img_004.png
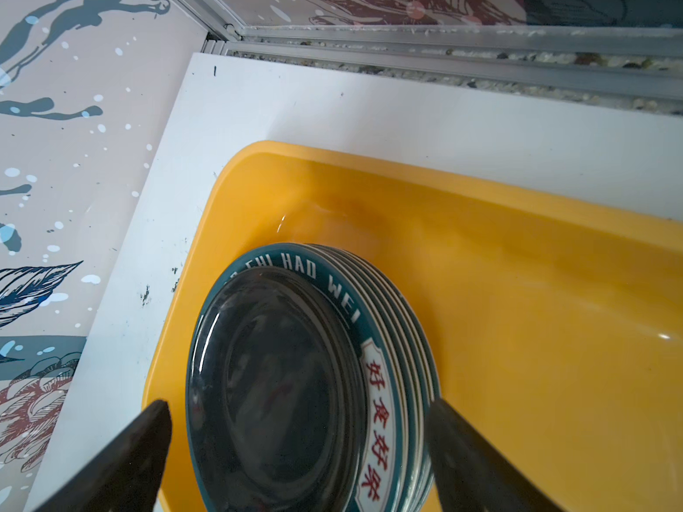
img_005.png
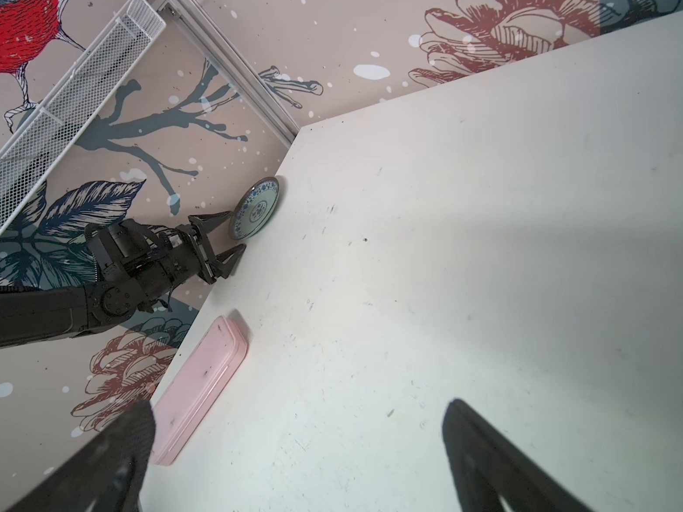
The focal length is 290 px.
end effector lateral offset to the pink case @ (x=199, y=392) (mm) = 137 left
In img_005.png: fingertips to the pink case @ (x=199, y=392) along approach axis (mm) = 221
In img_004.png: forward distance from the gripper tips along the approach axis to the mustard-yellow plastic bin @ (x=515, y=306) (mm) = 63
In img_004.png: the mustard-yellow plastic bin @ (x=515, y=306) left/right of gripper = right
